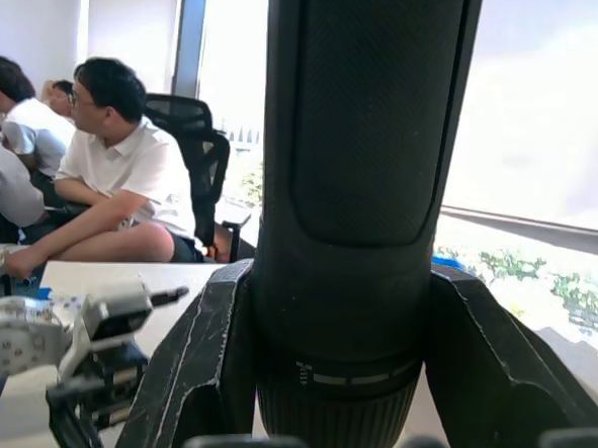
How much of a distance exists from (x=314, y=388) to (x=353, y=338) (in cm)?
1.4

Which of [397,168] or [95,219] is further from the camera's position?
[95,219]

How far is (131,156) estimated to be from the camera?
1.310m

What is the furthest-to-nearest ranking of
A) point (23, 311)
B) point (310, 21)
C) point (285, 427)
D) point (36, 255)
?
1. point (36, 255)
2. point (23, 311)
3. point (285, 427)
4. point (310, 21)

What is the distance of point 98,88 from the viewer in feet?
3.893

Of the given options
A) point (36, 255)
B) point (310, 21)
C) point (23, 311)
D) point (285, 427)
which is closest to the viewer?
point (310, 21)

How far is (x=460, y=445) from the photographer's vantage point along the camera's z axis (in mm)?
67

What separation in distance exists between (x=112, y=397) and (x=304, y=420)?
0.938ft

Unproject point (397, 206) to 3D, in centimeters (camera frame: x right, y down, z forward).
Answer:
(1.6, -0.3, 6.5)

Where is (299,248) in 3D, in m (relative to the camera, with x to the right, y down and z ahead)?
(0.000, 0.004, 0.067)

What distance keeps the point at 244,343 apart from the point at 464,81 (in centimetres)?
5.9

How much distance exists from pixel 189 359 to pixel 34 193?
1.419 meters

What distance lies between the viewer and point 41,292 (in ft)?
1.888

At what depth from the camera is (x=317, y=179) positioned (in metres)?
0.063

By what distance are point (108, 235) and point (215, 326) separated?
121.3 centimetres

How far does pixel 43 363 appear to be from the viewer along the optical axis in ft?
1.151

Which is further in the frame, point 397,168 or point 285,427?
point 285,427

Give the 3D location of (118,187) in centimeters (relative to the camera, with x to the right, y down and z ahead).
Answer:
(-59.1, -11.9, 131.2)

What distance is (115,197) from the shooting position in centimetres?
121.7

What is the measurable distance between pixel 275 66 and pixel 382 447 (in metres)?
0.082

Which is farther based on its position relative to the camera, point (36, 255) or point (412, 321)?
point (36, 255)

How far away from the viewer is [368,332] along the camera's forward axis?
73 mm

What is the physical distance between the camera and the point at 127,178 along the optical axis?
4.185ft
